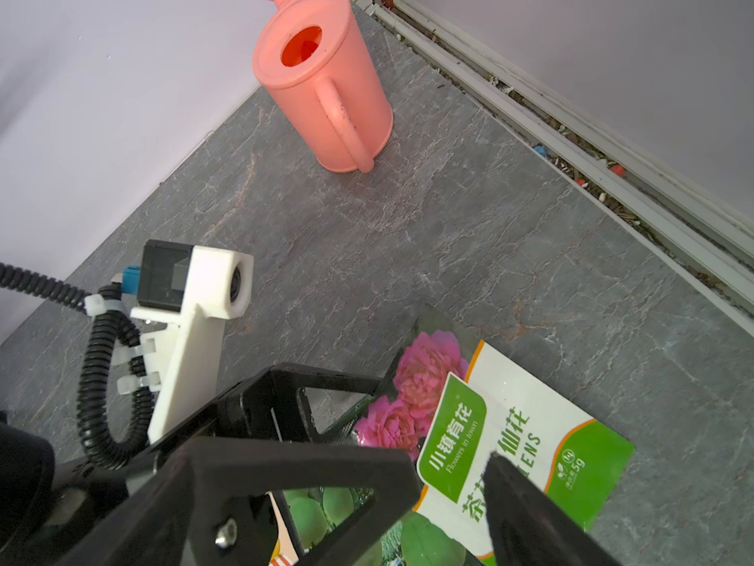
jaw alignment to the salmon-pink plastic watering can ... 1.9 centimeters to the left, then 11.1 centimeters up
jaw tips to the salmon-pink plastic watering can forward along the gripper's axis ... 23.9 centimeters
